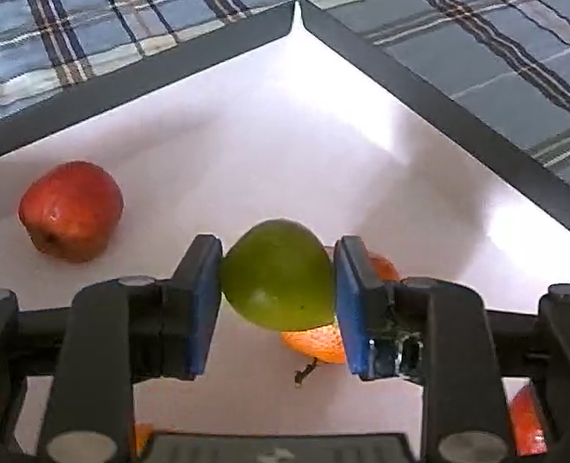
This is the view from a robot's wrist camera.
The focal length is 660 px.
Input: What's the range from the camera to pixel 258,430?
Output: about 19.0 centimetres
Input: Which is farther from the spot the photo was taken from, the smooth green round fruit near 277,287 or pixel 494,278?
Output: pixel 494,278
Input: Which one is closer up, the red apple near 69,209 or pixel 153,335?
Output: pixel 153,335
